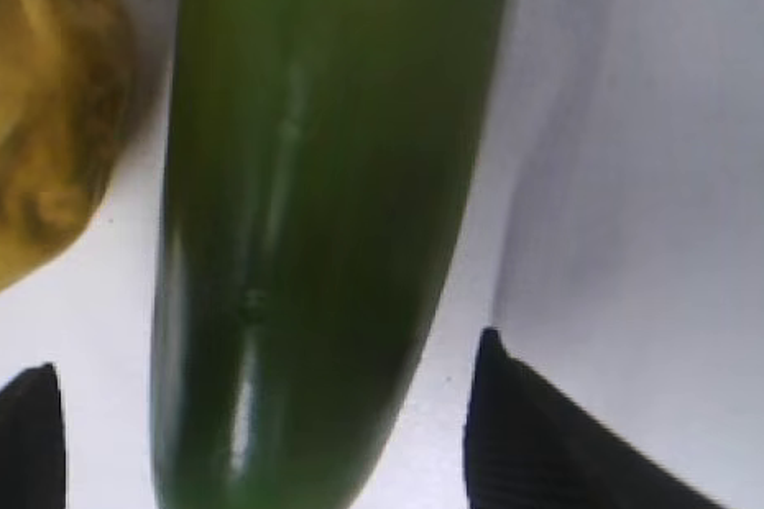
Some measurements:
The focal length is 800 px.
Operator: What is the two-direction offset between the gripper axis and the cucumber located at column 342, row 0?
(A) right: 1 centimeter, down: 6 centimeters
(B) right: 1 centimeter, up: 6 centimeters
Robot: (B)
